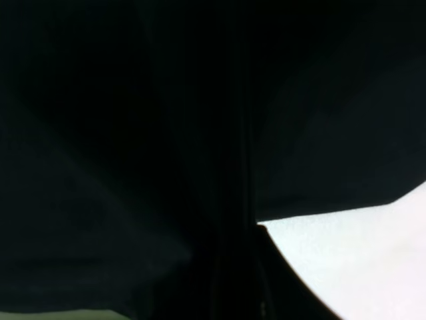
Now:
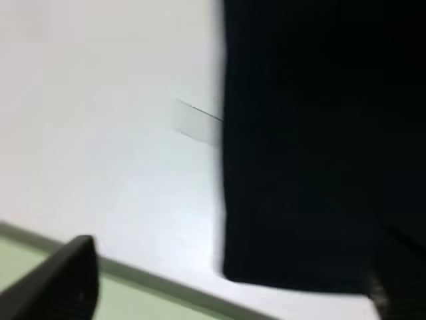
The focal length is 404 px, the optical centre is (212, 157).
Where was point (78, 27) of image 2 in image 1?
out of view
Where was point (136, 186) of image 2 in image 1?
out of view
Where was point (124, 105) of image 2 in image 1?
out of view
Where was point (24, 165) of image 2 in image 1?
out of view
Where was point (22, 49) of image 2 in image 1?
out of view
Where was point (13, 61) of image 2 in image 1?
out of view
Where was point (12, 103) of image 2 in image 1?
out of view
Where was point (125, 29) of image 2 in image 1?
out of view
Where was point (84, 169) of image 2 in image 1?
out of view
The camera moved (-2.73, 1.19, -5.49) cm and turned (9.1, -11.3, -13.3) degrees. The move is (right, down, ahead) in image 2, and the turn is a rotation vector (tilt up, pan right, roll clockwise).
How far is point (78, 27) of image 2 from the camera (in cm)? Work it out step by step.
Same point in image 1: out of view, so can't triangulate
Depth by eye ≈ 23.9 cm
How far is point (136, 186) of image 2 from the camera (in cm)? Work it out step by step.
Same point in image 1: out of view, so can't triangulate
Depth by eye ≈ 26.4 cm
